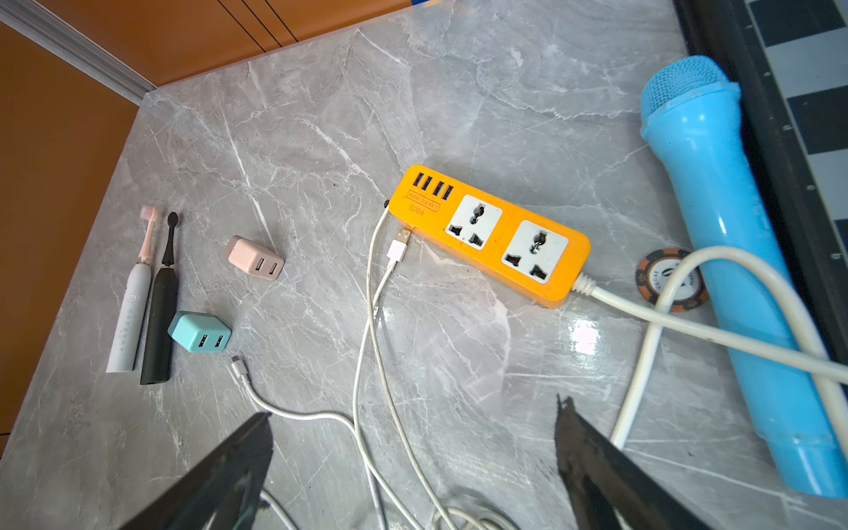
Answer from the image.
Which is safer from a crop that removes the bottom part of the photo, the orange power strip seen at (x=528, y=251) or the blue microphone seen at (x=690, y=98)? the blue microphone
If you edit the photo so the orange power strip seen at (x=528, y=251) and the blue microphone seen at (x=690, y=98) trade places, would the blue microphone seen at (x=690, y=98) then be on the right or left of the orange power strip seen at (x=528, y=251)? left
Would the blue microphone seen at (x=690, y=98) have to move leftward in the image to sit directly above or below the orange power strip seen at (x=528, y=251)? yes
